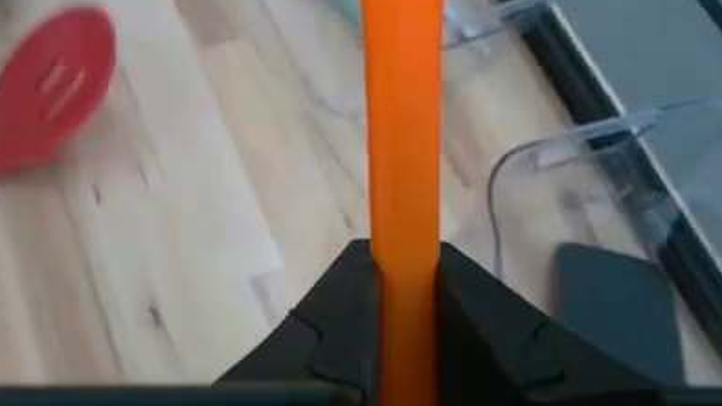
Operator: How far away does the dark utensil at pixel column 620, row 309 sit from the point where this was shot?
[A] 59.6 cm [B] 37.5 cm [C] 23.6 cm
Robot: [B] 37.5 cm
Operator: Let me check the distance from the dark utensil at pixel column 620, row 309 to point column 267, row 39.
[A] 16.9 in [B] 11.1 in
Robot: [B] 11.1 in
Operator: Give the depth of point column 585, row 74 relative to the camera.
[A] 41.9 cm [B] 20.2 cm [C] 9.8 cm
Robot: [A] 41.9 cm
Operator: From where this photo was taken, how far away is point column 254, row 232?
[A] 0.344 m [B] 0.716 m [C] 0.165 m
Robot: [A] 0.344 m
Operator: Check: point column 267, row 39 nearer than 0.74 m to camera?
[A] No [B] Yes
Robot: [B] Yes
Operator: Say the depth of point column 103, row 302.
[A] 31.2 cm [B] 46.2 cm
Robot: [A] 31.2 cm
